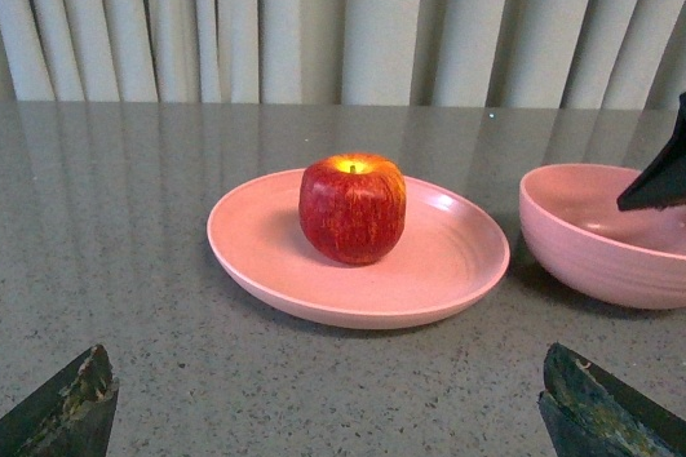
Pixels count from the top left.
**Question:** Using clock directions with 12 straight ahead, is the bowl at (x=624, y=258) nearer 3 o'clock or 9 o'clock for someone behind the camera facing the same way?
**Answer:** 3 o'clock.

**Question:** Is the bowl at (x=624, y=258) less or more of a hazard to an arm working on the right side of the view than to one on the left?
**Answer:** More.

